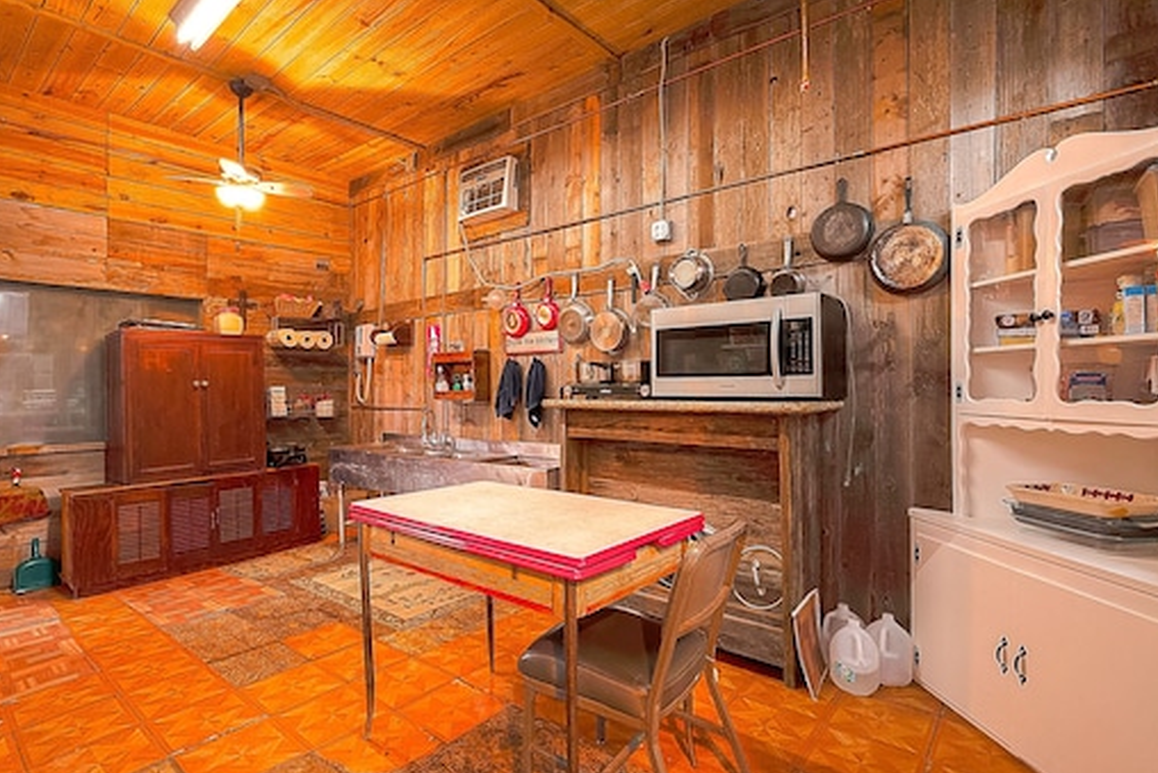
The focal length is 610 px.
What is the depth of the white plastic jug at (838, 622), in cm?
281.1
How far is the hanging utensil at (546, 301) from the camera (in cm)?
428.9
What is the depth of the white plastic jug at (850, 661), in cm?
264.3
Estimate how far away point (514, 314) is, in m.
4.461
